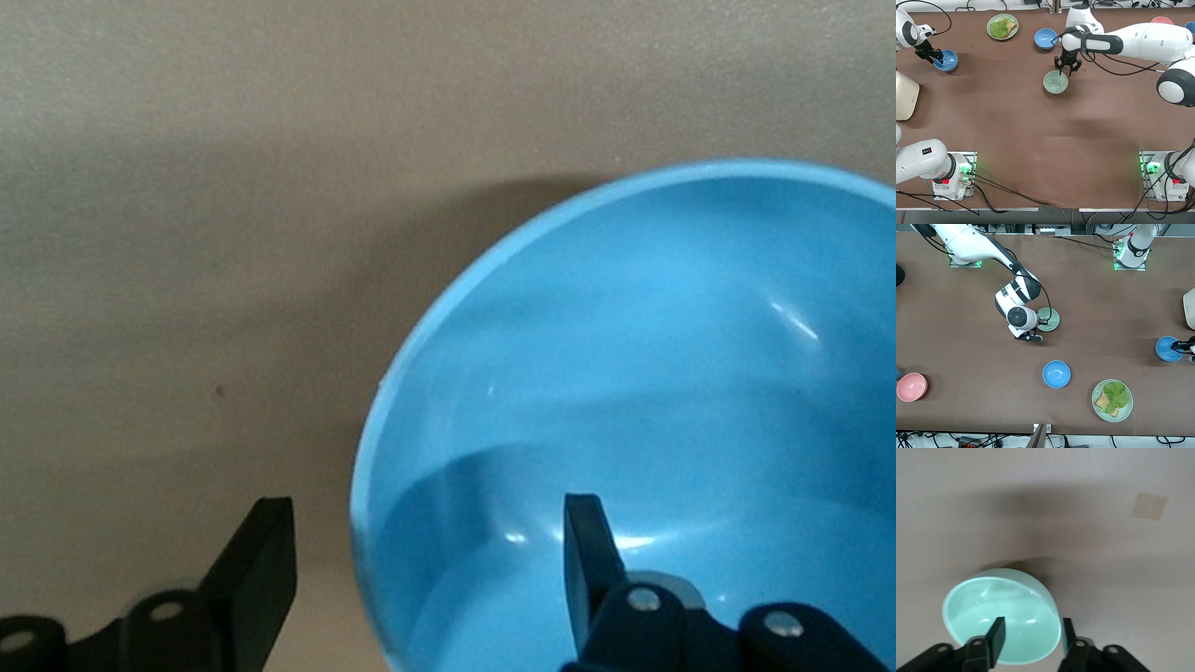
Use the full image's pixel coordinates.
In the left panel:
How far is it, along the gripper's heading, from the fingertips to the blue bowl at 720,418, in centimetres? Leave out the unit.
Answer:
2.1
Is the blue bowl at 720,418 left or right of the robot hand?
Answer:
right
